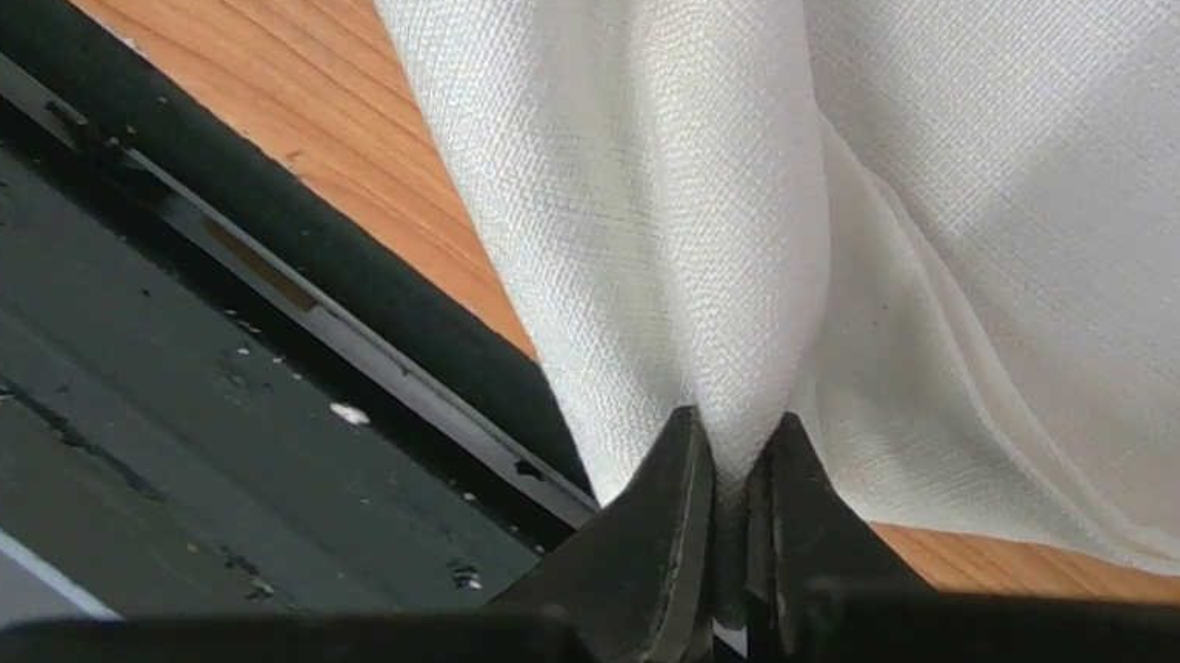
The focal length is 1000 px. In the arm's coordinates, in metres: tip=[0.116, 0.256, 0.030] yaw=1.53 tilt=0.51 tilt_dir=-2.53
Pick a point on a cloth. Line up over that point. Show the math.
Cloth: pixel (1086, 126)
Where the gripper would land: (755, 382)
Gap right in the image ≈ 0.044 m
Gap up in the image ≈ 0.047 m
Image right, in the arm's axes = (cos(yaw), sin(yaw)) = (cos(1.53), sin(1.53)) = (0.041, 0.999)
Image up, in the arm's axes = (-sin(yaw), cos(yaw)) = (-0.999, 0.041)
Move = gap right × image right + gap up × image up = 0.044 × (0.041, 0.999) + 0.047 × (-0.999, 0.041) = (-0.045, 0.046) m
Goal = tip + move = (0.116, 0.256) + (-0.045, 0.046) = (0.071, 0.302) m
Length of the move = √((-0.045)² + 0.046²) = 0.064 m
Lined up before the move (within 0.02 m)? 0.064 ≥ 0.02, so no
